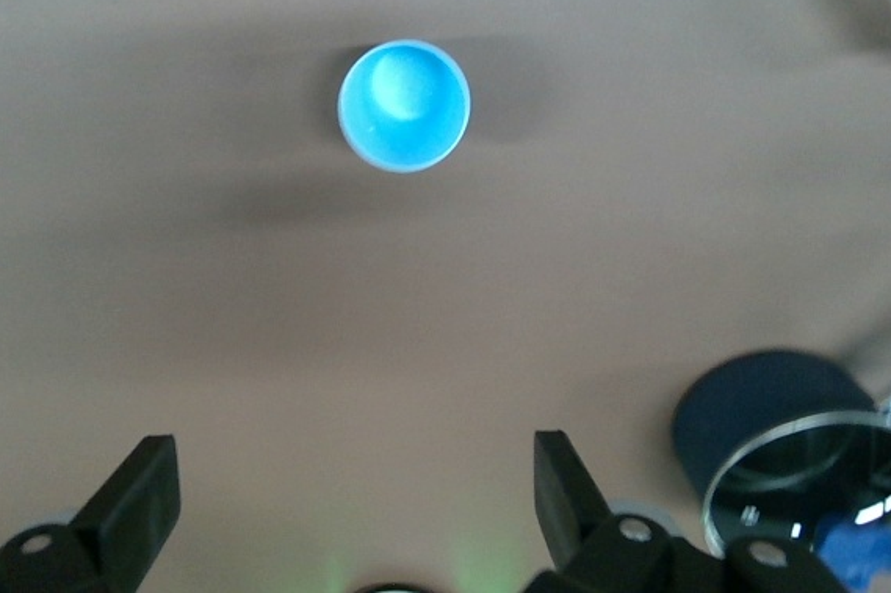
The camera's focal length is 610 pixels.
Find how much the sky blue cup is above or below the end effector axis, per the wrist camera. Answer in m.
up by 0.115 m

How far should I advance the hand so its fingertips are level with the sky blue cup in m?
0.274 m

How big is the sideways gap from the hand to the sky blue cup, and which way in m?
right by 0.017 m

